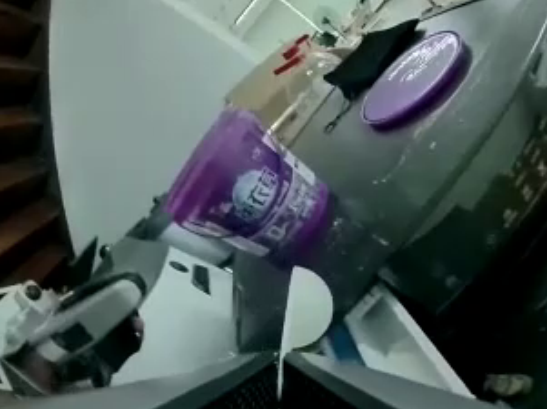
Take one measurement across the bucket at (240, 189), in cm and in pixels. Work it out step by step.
Real size ≈ 12.7 cm
Edges: (222, 239), (286, 151)
Size in pixels = √((286 − 222)² + (239 − 151)²) = 109 px
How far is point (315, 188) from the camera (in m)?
0.33
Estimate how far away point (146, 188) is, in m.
1.53
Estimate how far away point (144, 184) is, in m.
1.52
